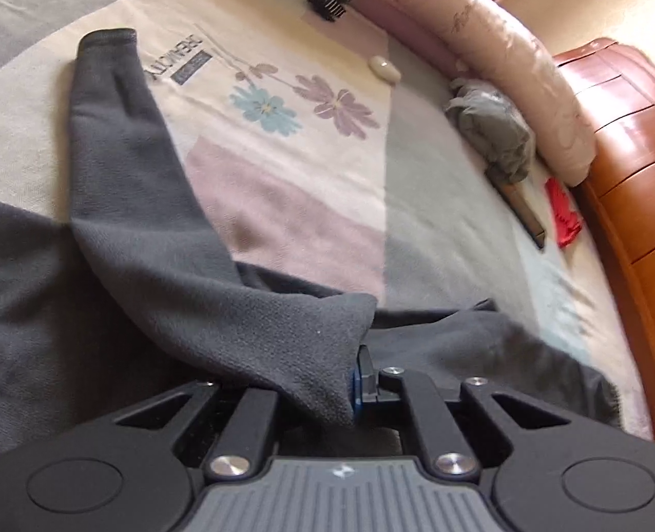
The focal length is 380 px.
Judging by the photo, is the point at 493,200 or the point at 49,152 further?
the point at 493,200

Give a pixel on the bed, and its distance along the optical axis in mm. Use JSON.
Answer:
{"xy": [306, 204], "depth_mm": 289}

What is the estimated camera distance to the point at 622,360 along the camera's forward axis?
572 mm

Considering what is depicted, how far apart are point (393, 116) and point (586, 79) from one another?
1.295 m

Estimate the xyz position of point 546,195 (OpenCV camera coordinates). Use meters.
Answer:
(0.501, -0.161, 0.765)

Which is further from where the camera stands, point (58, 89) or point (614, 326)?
point (614, 326)

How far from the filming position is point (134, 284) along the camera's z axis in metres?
0.132

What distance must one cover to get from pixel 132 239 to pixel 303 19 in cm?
50.7

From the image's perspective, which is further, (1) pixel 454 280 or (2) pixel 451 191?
(2) pixel 451 191

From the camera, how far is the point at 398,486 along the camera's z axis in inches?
2.14

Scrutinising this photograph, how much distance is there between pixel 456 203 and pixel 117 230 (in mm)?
381

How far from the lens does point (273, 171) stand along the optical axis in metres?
0.288

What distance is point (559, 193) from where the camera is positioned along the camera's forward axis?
77.3 cm

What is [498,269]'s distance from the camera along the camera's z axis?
0.418 meters

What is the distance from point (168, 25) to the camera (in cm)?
30.8

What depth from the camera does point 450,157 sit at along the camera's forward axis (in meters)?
0.511

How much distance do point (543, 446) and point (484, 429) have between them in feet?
0.050

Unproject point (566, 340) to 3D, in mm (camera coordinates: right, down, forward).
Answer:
(327, 104, 445)
